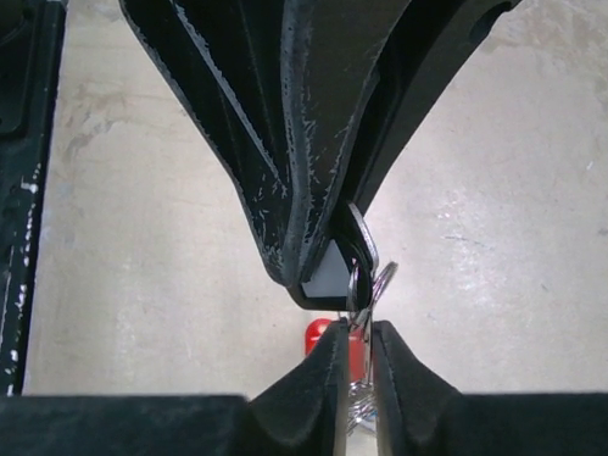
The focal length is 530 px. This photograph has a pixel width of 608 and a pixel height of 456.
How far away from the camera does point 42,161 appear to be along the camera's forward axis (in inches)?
14.90

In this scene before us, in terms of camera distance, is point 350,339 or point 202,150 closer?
point 350,339

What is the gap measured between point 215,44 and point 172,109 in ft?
1.010

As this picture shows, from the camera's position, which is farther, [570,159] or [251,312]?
[570,159]

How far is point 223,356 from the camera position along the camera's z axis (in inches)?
12.50

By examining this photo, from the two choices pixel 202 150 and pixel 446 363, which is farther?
pixel 202 150

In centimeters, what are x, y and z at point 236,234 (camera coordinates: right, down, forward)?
(-4.2, 0.4, 35.1)

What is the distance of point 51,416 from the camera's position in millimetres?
35

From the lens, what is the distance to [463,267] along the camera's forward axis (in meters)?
0.333

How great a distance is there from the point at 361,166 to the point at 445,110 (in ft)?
0.994

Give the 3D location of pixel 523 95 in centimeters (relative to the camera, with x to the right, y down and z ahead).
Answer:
(16.9, -10.2, 38.9)

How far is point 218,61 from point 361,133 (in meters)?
0.030

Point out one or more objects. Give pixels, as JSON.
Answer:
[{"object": "keyring", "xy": [363, 239]}]

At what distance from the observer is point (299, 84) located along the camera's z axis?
7.7 centimetres

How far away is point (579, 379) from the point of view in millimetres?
299

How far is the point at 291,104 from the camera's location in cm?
8.1

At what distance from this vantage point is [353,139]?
96 millimetres

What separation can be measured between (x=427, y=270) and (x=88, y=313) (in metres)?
0.208
